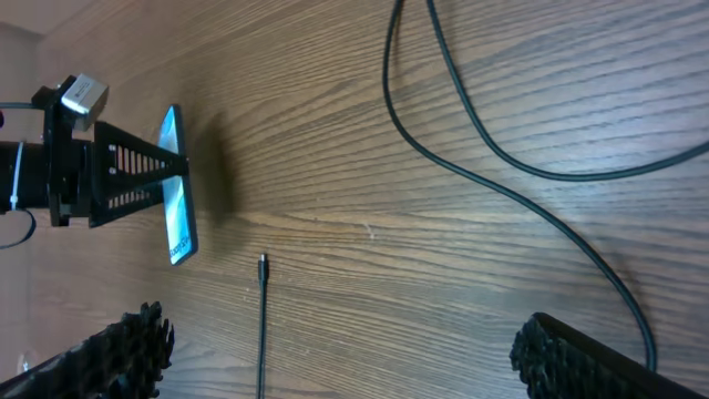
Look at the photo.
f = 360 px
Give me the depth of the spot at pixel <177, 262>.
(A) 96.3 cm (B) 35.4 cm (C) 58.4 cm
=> (B) 35.4 cm
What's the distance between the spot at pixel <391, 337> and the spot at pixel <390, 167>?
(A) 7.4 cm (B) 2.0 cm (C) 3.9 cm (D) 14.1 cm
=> (D) 14.1 cm
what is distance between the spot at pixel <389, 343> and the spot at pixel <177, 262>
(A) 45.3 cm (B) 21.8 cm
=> (B) 21.8 cm
